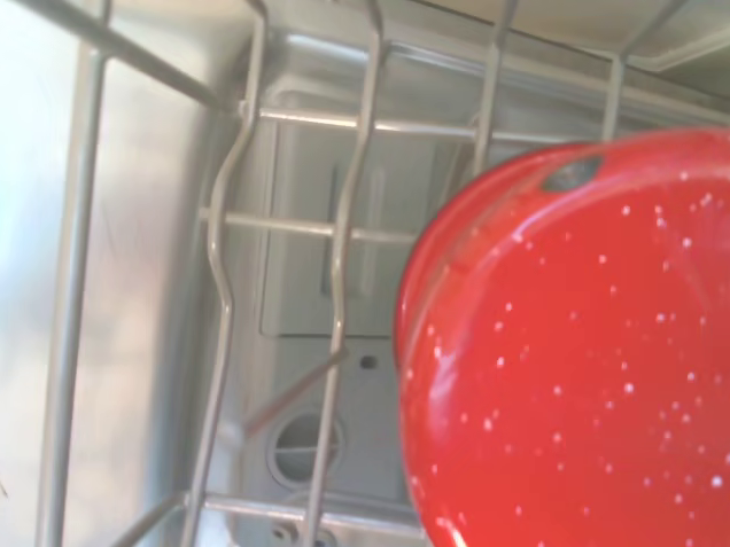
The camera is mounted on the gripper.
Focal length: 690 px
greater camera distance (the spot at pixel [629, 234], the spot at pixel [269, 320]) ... the spot at pixel [269, 320]
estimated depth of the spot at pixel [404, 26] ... 327 mm
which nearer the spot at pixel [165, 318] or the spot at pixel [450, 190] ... the spot at pixel [165, 318]
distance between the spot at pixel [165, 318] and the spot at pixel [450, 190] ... 141 mm
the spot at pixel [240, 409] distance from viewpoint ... 302 mm
